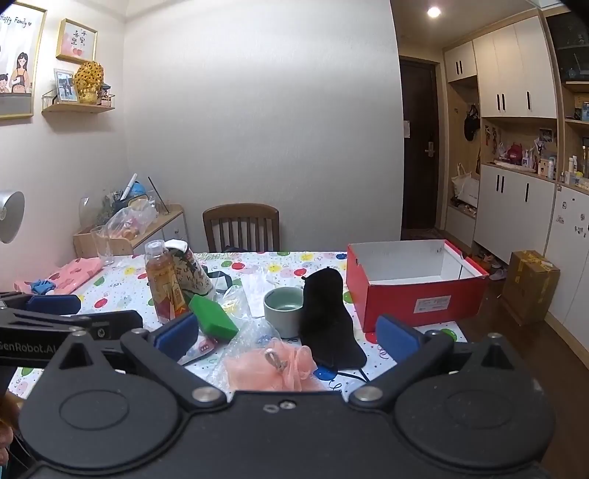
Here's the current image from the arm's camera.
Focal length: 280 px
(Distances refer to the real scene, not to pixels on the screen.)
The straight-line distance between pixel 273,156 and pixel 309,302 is 106.7 cm.
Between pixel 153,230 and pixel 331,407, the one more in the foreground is pixel 331,407.
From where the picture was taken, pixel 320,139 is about 132.3 cm away.
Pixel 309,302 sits 46.9 cm from the camera.
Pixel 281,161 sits 136.7 cm from the camera.
